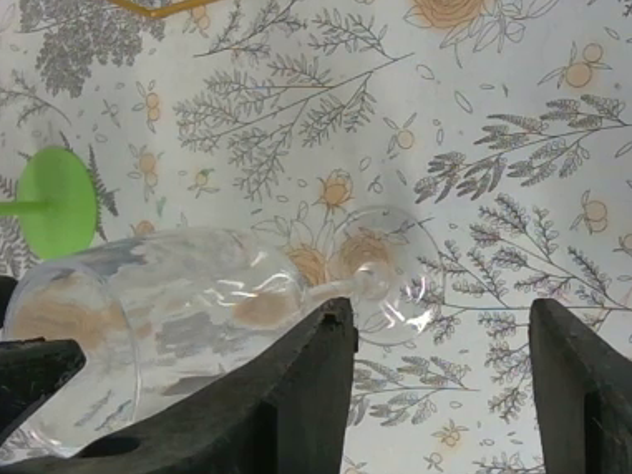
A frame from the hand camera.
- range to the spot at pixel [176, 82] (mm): 431
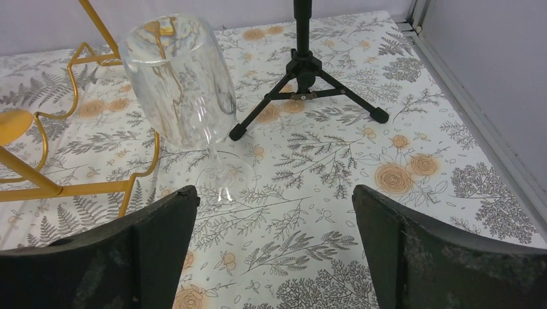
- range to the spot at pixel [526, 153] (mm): 334
